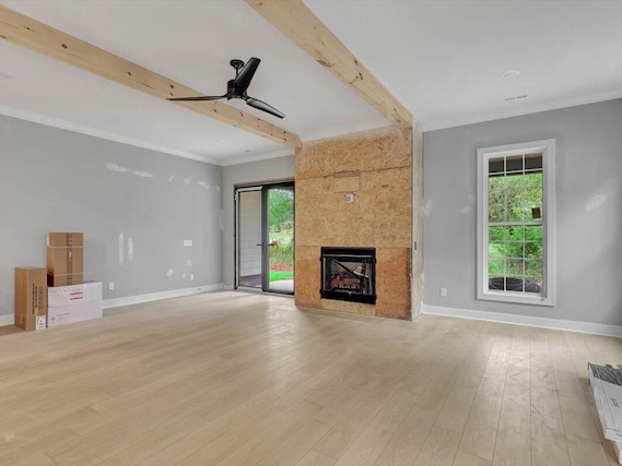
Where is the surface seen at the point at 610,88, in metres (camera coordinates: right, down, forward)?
(3.57, -1.72, 3.86)

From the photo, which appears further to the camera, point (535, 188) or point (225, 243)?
point (225, 243)

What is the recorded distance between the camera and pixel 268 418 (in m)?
2.17

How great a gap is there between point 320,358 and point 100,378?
1960 mm

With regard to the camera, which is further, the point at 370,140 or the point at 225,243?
the point at 225,243

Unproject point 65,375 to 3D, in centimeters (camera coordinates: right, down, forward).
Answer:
(-215, 125, 288)

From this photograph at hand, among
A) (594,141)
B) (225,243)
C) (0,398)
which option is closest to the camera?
(0,398)

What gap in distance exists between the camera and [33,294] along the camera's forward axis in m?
4.37

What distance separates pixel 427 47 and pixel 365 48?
22.8 inches

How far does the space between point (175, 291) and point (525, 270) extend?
623 cm

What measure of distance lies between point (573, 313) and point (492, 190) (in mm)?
1909

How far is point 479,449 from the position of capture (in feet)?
6.09

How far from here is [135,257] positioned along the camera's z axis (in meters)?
6.06

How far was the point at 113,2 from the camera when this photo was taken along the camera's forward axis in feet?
8.12

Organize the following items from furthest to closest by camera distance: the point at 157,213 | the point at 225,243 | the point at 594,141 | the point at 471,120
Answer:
the point at 225,243 > the point at 157,213 > the point at 471,120 > the point at 594,141

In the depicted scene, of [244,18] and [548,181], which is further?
[548,181]

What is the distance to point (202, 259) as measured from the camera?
7323 millimetres

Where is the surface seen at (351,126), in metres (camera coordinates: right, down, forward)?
(0.65, -1.72, 5.24)

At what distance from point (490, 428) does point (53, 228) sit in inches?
236

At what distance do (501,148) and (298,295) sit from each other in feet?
12.8

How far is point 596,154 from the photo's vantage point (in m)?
4.04

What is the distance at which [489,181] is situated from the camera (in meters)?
4.79

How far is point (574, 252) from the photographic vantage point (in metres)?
4.15
